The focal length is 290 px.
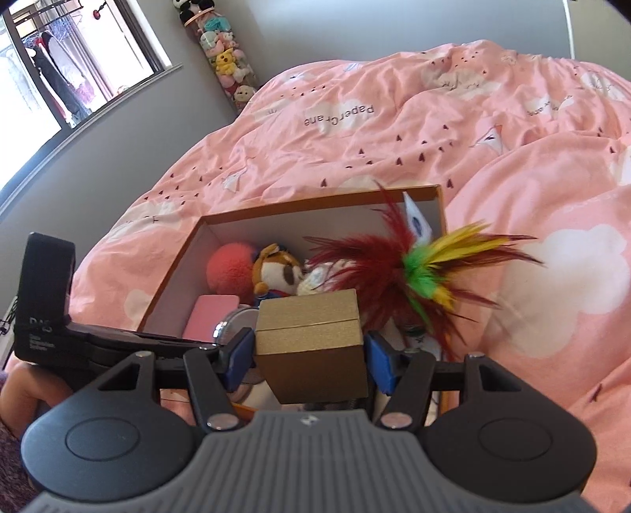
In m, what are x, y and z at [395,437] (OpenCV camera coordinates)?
(0.016, 0.033, 0.049)

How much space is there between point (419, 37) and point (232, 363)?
211.8 centimetres

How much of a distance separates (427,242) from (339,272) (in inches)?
3.07

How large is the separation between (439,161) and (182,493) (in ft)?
1.50

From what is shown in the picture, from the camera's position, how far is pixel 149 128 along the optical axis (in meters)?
1.49

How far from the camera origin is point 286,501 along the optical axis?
1.36 inches

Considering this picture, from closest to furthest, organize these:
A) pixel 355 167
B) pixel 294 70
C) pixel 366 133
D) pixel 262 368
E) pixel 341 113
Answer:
1. pixel 262 368
2. pixel 355 167
3. pixel 366 133
4. pixel 341 113
5. pixel 294 70

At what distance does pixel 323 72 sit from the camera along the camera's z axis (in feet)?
3.36

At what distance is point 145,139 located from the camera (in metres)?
1.48

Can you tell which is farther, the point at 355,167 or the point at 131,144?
the point at 131,144

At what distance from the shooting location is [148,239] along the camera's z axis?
0.49 meters

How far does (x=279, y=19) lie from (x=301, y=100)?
156.8 centimetres

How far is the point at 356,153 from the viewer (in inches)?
20.65

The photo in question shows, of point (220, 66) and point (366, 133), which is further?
point (220, 66)

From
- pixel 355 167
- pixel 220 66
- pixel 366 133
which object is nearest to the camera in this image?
pixel 355 167

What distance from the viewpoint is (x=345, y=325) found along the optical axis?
0.430 ft

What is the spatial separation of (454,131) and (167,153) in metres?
1.74

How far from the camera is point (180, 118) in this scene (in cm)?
168.7

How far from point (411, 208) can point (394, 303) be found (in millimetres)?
99

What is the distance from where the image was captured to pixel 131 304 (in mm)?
416

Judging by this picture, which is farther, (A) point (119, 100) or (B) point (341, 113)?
(A) point (119, 100)

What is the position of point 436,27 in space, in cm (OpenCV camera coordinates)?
(79.6, -151.0, 128.8)

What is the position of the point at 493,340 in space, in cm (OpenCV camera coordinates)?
(15.2, 6.3, 20.7)
